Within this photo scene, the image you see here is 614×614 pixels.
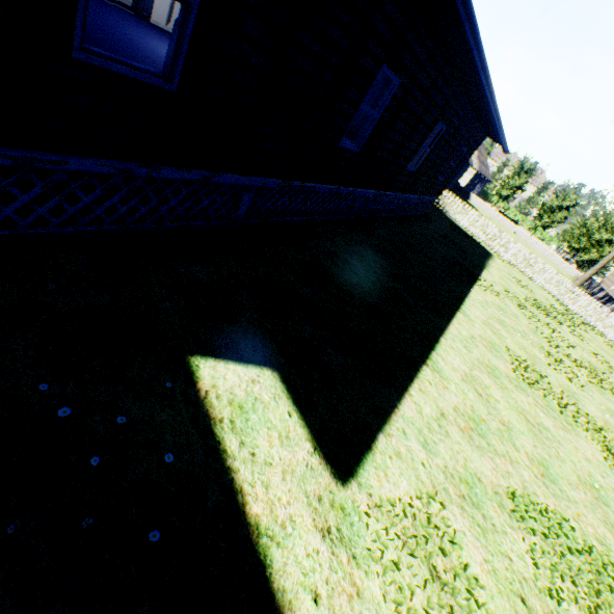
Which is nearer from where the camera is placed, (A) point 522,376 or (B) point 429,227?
(A) point 522,376

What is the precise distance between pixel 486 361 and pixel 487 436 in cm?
283

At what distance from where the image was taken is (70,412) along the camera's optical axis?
2685 millimetres

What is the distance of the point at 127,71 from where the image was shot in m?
3.25

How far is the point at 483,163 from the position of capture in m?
58.9

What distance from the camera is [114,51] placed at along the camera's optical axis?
7.22m

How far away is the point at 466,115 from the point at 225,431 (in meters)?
13.3

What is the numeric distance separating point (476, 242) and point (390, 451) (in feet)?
66.0

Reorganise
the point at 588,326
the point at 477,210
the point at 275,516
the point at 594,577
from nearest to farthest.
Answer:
the point at 275,516, the point at 594,577, the point at 588,326, the point at 477,210

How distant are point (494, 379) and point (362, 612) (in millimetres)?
6038

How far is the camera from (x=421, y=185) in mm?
13788

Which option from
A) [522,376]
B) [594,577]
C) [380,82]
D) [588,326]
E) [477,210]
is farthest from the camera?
[477,210]

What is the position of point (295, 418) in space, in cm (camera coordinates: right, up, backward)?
(-13, -129, -385)

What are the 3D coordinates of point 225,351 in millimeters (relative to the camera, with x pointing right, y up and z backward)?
(-982, -547, -4046)

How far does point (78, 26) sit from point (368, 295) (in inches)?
232

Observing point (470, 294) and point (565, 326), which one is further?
point (565, 326)

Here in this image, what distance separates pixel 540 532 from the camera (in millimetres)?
4518

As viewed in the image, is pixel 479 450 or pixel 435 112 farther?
pixel 435 112

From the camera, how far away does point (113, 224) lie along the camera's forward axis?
14.8ft

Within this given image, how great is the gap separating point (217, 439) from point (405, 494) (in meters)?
2.30

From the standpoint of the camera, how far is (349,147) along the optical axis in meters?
7.37

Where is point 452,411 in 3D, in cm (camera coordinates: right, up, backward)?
(247, -179, -560)

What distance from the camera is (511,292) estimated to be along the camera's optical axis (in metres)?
15.1
